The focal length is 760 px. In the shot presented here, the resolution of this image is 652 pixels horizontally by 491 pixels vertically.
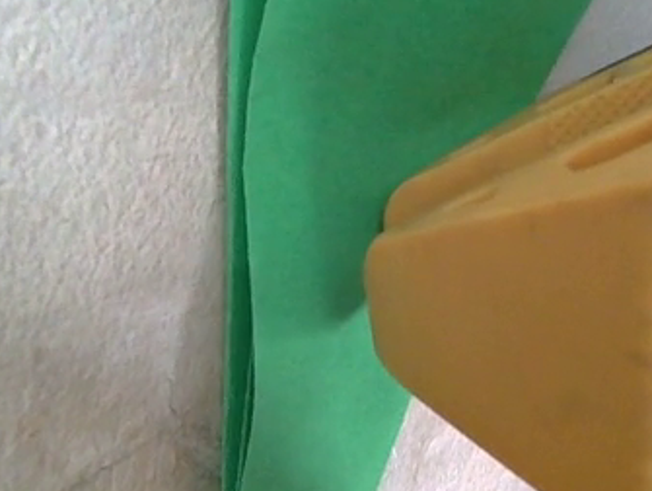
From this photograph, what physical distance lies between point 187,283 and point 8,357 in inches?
0.74

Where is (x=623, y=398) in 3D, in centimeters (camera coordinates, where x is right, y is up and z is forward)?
(2.3, -1.2, 5.6)

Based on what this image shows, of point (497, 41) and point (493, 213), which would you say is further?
point (497, 41)

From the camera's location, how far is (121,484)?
0.078 m

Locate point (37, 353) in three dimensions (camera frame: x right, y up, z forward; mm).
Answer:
(-27, -10, 72)

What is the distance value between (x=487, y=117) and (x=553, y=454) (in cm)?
5.2

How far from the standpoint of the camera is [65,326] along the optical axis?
7.3 centimetres

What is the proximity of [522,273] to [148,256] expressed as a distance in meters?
0.038

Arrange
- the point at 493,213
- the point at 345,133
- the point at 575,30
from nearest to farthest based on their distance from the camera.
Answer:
the point at 493,213, the point at 345,133, the point at 575,30

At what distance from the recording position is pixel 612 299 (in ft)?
0.178

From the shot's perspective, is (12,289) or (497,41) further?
(497,41)

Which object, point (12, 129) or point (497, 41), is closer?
point (12, 129)

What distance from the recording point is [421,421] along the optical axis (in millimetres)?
104

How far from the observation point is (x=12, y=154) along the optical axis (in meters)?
0.069

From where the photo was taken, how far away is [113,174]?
7.5 centimetres

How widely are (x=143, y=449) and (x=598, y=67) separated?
8.7cm

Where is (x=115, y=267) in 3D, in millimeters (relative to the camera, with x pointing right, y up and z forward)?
(-21, -2, 76)

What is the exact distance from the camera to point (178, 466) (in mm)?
82

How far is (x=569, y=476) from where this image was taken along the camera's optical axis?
2.44 inches

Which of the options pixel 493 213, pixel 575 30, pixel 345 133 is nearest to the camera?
pixel 493 213

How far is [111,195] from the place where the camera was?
75mm

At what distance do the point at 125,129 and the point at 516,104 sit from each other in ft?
0.178

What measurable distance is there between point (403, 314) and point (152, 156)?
0.097ft
